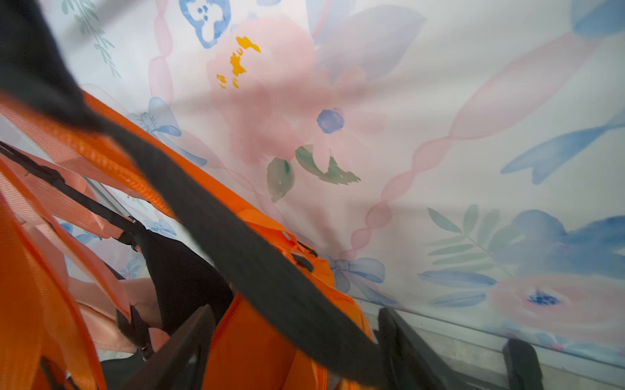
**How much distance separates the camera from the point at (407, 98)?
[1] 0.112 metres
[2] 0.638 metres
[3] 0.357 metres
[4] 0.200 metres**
4

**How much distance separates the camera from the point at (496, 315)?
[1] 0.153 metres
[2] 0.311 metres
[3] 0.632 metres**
2

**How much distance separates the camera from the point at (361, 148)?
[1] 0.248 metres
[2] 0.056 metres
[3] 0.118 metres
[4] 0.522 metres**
1

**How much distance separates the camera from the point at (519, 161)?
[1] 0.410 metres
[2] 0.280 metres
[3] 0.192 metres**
3

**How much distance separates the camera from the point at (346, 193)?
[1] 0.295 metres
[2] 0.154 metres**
1

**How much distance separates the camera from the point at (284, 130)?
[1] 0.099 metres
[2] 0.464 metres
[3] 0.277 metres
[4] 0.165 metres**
3

